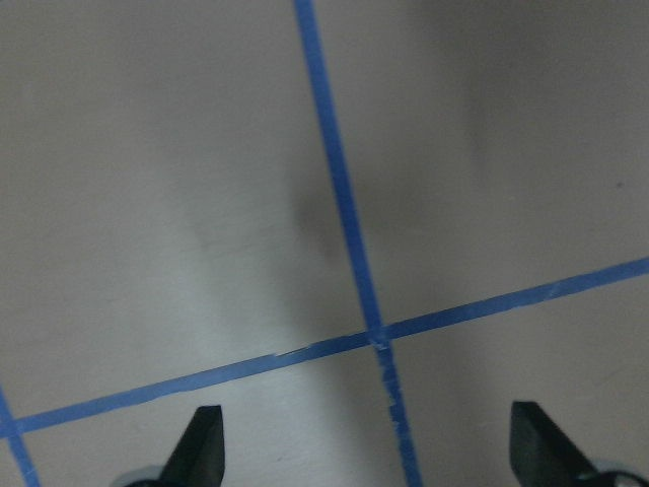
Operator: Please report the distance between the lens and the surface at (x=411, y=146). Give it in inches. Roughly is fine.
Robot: approximately 10 inches
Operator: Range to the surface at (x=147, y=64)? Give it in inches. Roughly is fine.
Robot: approximately 10 inches
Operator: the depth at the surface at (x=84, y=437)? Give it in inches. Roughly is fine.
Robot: approximately 12 inches
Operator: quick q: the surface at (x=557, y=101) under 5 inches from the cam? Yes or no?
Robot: no
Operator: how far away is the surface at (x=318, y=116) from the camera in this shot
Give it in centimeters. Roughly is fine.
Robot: approximately 26 centimeters
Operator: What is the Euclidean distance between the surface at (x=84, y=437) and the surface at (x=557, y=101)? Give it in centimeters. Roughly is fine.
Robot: approximately 35 centimeters
